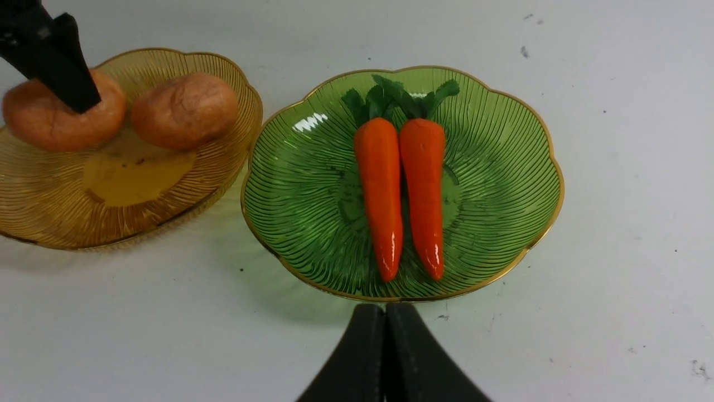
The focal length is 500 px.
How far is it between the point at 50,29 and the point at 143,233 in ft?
0.526

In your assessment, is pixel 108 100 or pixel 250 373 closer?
pixel 250 373

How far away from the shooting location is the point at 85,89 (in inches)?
16.35

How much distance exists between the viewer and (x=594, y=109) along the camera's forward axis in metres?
0.487

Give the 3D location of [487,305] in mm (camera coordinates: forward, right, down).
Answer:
(369, 87, 69)

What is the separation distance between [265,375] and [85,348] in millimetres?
141

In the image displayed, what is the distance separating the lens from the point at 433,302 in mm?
372

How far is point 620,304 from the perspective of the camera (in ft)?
1.185

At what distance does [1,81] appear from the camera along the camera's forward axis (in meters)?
0.601

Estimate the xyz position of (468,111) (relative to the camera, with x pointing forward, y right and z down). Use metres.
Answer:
(0.468, 0.093, -0.091)

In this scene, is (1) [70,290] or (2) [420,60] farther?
(2) [420,60]

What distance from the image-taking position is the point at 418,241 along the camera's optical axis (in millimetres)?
388

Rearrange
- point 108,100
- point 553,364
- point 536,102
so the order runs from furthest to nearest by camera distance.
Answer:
1. point 536,102
2. point 108,100
3. point 553,364

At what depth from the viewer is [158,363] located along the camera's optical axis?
0.365 meters

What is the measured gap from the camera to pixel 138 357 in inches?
14.51

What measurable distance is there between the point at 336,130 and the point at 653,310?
0.297 metres

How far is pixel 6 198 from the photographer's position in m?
0.437

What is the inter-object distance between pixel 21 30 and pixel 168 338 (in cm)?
23.8

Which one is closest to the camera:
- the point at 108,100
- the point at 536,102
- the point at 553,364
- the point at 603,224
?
the point at 553,364

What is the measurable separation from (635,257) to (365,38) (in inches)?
14.81

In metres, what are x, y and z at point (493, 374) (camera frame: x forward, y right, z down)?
(0.338, 0.084, 0.109)

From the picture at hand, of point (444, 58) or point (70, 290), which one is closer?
point (70, 290)

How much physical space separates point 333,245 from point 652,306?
0.778 feet
